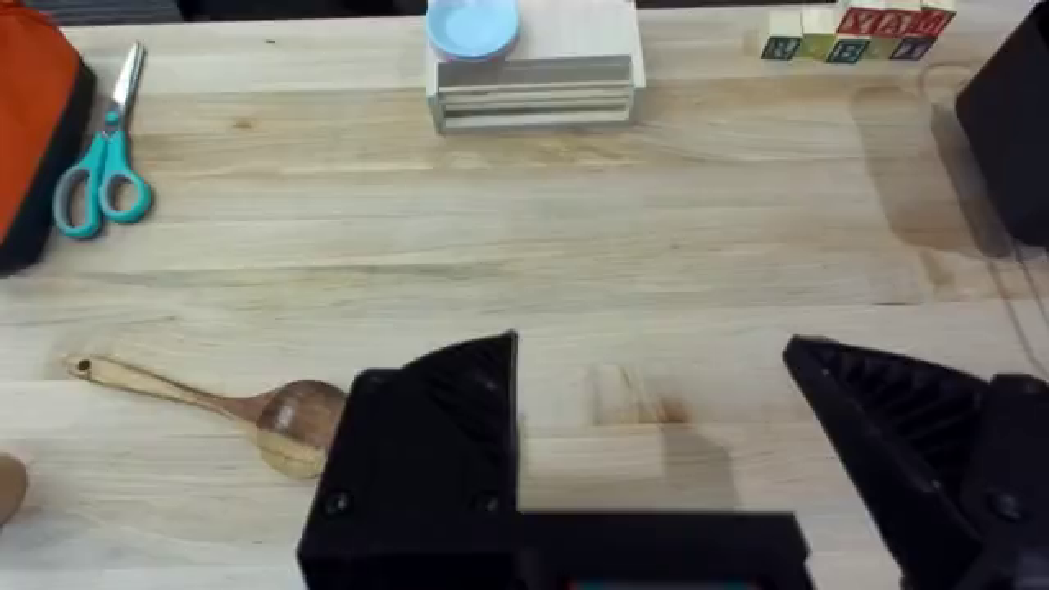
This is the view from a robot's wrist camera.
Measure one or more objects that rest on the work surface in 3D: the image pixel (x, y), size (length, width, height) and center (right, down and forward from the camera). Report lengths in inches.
- small wooden block: [846, 48], [1.1, 0.4, 1.1], [11.8, -8.9, 21.9] in

